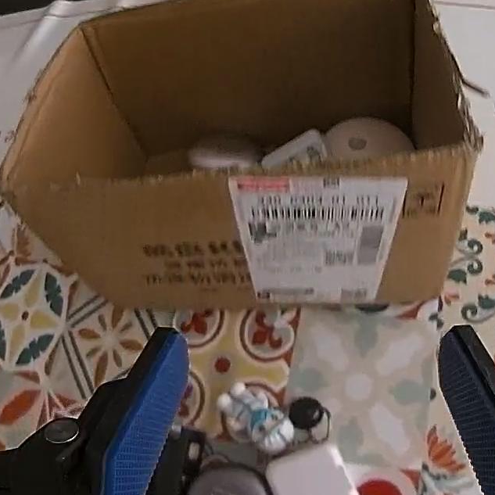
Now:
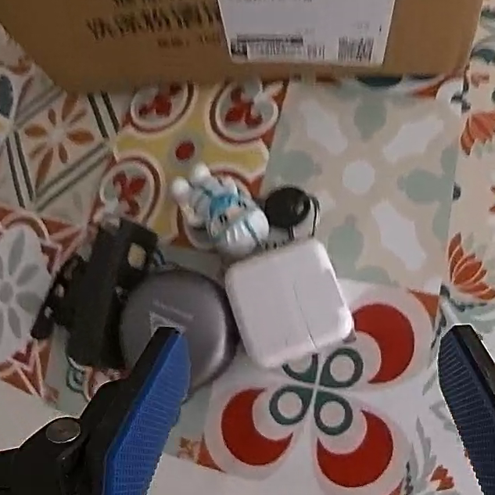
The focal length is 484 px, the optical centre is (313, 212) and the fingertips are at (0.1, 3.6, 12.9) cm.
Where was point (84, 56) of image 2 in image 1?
[135, 290]
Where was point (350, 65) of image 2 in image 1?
[350, 302]
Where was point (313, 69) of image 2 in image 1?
[320, 303]
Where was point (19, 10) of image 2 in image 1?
[80, 258]
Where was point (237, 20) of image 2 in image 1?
[263, 281]
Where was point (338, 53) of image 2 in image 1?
[340, 296]
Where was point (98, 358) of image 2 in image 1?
out of view
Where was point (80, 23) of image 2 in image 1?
[136, 274]
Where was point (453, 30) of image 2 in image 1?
[430, 276]
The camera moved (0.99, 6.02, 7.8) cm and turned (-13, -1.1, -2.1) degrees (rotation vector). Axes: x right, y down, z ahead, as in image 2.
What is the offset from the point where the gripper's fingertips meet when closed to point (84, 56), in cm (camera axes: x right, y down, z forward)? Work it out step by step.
In image 1: (135, 290)
Lens distortion: too large to triangulate
Depth ≈ 22.2 cm
Right of the camera ≈ -11.9 cm
Down from the camera ≈ -8.1 cm
Offset = (right, down, depth) - fingertips = (-11.9, -8.1, 22.2) - (0.1, 3.6, 12.9) = (-12.0, -11.7, 9.3) cm
Between the fingers? no
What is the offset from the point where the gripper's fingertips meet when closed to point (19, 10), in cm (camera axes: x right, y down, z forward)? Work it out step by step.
In image 1: (80, 258)
Lens distortion: too large to triangulate
Depth ≈ 18.4 cm
Right of the camera ≈ -14.0 cm
Down from the camera ≈ -9.6 cm
Offset = (right, down, depth) - fingertips = (-14.0, -9.6, 18.4) - (0.1, 3.6, 12.9) = (-14.1, -13.2, 5.5) cm
Between the fingers? no
